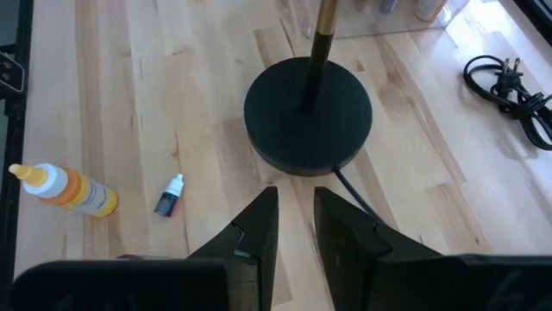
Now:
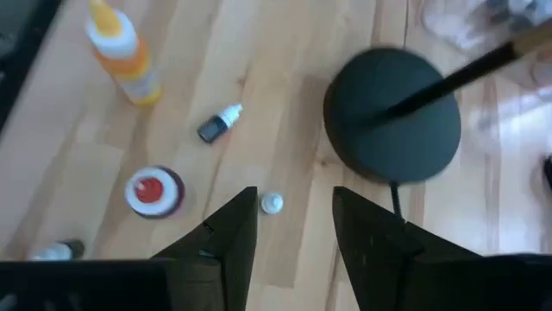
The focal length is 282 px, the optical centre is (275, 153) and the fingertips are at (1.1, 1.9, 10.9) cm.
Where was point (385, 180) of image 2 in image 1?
[327, 169]
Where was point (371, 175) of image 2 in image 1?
[313, 172]
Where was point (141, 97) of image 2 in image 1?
[101, 209]
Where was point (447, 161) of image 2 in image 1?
[369, 125]
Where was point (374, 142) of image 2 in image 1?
[302, 141]
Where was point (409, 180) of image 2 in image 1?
[346, 158]
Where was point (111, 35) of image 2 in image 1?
[42, 183]
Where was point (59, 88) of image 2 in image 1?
[39, 235]
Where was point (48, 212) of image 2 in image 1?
out of view
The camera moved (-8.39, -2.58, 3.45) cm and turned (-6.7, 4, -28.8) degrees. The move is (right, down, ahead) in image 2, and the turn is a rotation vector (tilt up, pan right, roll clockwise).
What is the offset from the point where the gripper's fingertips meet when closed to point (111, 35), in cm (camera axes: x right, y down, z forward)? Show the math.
Match in image 1: (42, 183)
Lens distortion: small
With the camera's turn undone = (42, 183) rotated by (6.7, -4, 28.8) degrees = (27, 22)
Parallax in x = 27 − 111 = -84 px
Pixels from centre = 27 − 275 = -248 px
Depth = (focal length × move right − pixels from centre × move ahead) ÷ parallax = (282 × (-8.39) − (-248) × 3.45) ÷ (-84) = (-2365.98 − (-855.6)) ÷ (-84) = -1510.38 ÷ (-84) = 18.0 cm
Right of the camera = (x − centre x) × depth ÷ focal length = (111 − 275) × 18.0 ÷ 282 = -10.5 cm
Down from the camera = (y − centre y) × depth ÷ focal length = (35 − 153) × 18.0 ÷ 282 = -7.5 cm
Offset = (right, down, depth) − fingertips = (-10.5, -7.5, 18.0) − (1.1, 1.9, 10.9) = (-11.6, -9.4, 7.1) cm
Between the fingers? no
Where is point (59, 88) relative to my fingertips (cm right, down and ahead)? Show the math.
Match in image 1: (39, 235)
Lens distortion: small
With the camera's turn undone = (39, 235) rotated by (6.7, -4, 28.8) degrees = (1, 71)
Parallax in x = 1 − 59 = -58 px
Pixels from centre = 1 − 275 = -274 px
Depth = (focal length × move right − pixels from centre × move ahead) ÷ parallax = (282 × (-8.39) − (-274) × 3.45) ÷ (-58) = (-2365.98 − (-945.3)) ÷ (-58) = -1420.68 ÷ (-58) = 24.5 cm
Right of the camera ≈ -19.0 cm
Down from the camera ≈ -5.7 cm
Offset = (right, down, depth) − fingertips = (-19.0, -5.7, 24.5) − (1.1, 1.9, 10.9) = (-20.1, -7.6, 13.6) cm
Between the fingers? no
